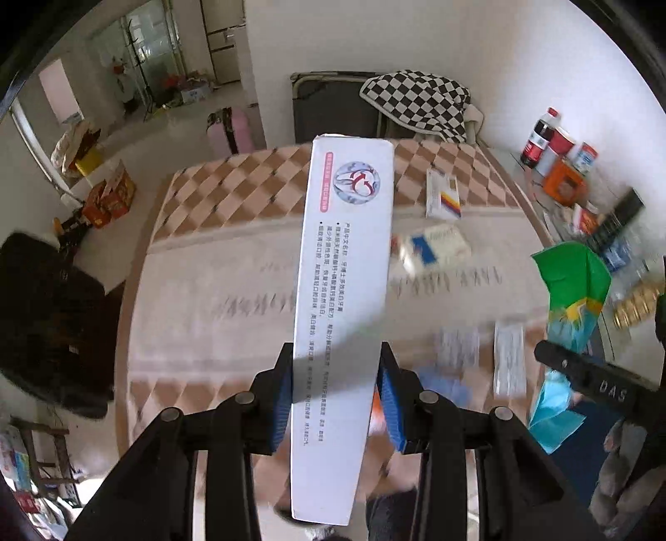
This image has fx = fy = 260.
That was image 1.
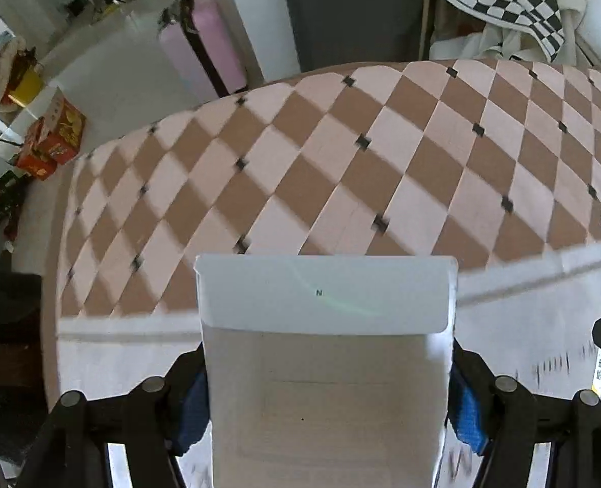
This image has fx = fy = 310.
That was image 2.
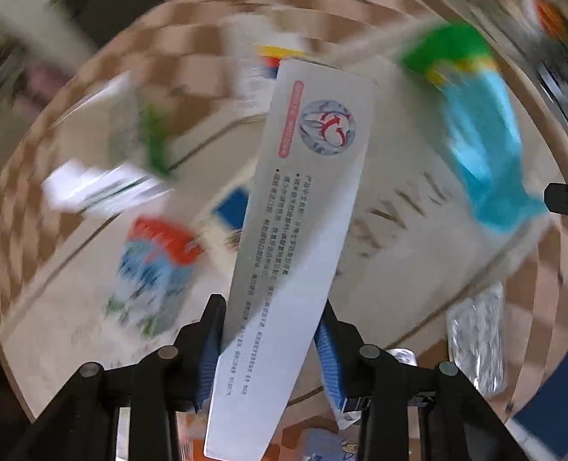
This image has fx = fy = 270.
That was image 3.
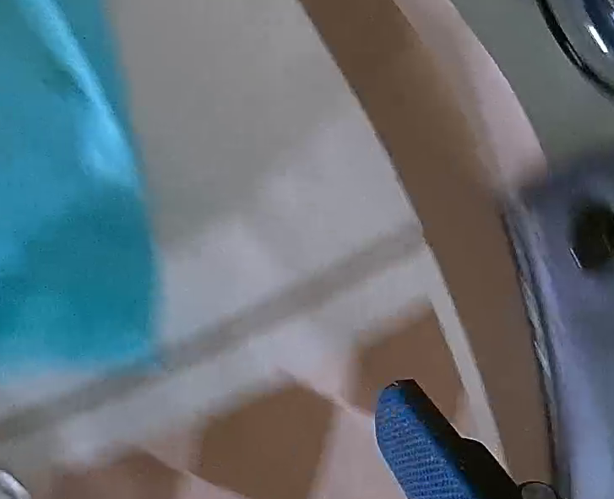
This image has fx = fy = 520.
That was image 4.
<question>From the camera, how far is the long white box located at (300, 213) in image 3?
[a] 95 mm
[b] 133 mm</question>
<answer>[a] 95 mm</answer>
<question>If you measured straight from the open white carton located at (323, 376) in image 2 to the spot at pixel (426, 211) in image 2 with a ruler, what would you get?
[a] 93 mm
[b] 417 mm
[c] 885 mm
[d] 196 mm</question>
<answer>[d] 196 mm</answer>
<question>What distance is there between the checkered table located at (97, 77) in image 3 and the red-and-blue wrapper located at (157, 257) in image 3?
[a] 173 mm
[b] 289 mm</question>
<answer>[b] 289 mm</answer>
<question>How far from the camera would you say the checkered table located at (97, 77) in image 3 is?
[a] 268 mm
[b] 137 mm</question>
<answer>[a] 268 mm</answer>
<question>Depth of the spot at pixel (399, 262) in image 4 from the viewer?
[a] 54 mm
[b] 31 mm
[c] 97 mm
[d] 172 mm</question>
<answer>[d] 172 mm</answer>
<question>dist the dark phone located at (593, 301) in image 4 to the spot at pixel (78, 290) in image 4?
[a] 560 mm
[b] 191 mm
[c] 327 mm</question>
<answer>[b] 191 mm</answer>
